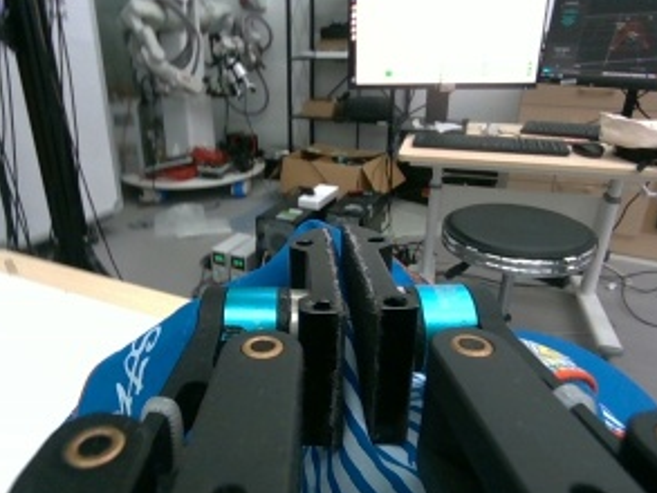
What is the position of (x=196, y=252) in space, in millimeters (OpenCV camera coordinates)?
(-649, 28, 2341)

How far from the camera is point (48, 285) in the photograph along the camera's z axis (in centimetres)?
69.1

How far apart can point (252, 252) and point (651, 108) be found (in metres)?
1.763

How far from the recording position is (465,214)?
120.2 cm

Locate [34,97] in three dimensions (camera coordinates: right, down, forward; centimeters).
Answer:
(-85.5, -43.5, 134.5)

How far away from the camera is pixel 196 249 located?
2378 millimetres

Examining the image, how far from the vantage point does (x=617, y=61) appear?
159.9 cm

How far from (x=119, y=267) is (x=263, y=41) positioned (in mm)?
2005

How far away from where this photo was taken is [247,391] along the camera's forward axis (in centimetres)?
6.0

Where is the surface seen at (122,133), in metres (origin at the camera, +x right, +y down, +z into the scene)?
(-1.317, -0.723, 3.006)

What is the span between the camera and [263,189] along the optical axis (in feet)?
10.878

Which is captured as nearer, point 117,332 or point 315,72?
point 117,332

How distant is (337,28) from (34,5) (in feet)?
7.290

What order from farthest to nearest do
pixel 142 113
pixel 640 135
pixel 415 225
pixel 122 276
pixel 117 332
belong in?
pixel 142 113 > pixel 415 225 > pixel 122 276 > pixel 640 135 > pixel 117 332

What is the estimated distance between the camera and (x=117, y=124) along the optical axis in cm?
297.6

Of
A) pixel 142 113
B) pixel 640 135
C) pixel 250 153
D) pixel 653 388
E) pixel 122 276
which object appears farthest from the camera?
pixel 250 153

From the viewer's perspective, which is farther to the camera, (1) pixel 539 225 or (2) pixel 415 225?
(2) pixel 415 225

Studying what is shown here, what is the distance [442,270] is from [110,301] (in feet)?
5.896

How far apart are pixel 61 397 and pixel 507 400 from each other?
0.509 meters

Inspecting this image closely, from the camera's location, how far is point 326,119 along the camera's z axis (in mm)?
3280

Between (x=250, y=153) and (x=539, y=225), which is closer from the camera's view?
(x=539, y=225)

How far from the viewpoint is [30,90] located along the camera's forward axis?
52.71 inches

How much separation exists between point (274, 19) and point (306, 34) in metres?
0.242
